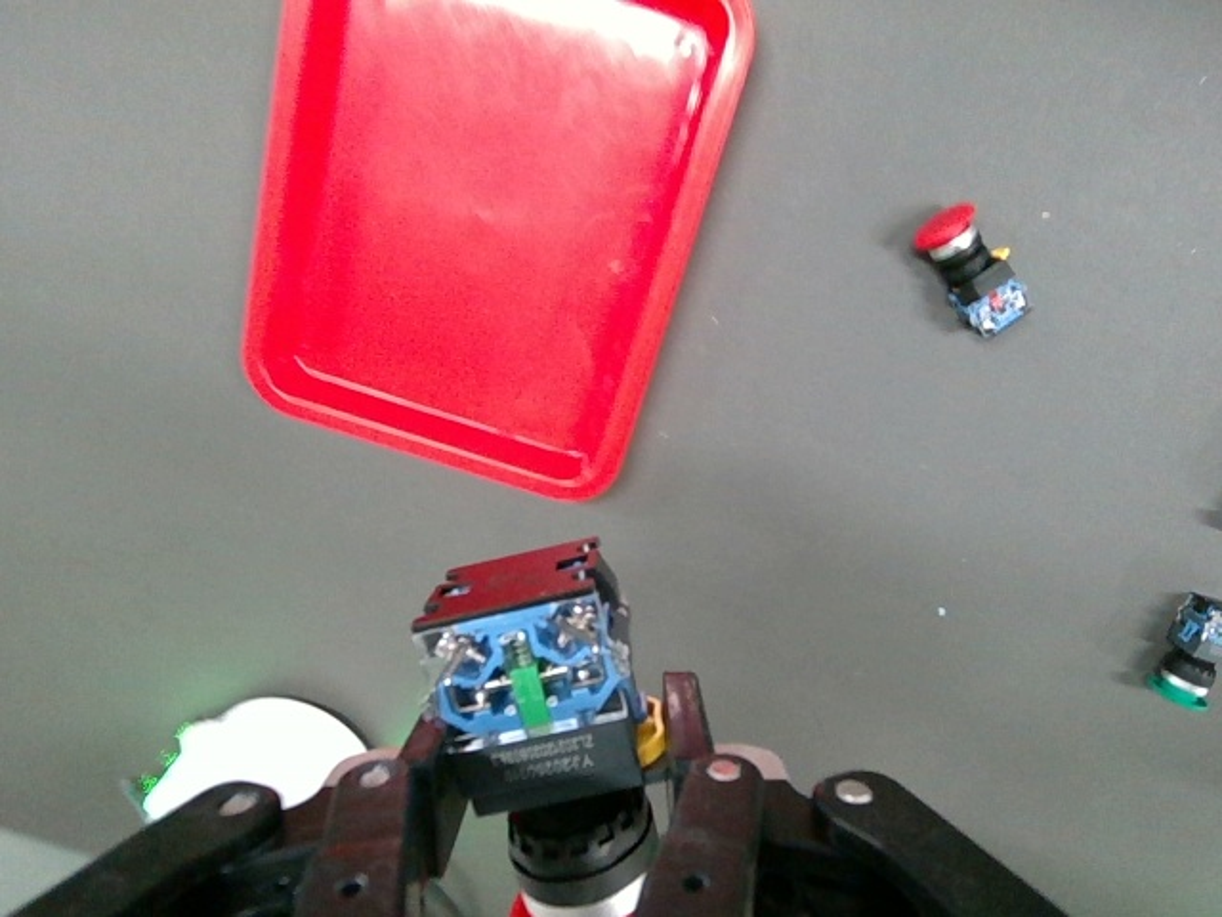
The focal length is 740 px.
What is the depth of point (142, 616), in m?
0.606
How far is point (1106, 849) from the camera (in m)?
0.597
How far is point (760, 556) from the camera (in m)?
0.539
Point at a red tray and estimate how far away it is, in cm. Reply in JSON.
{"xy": [489, 170], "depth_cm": 46.9}
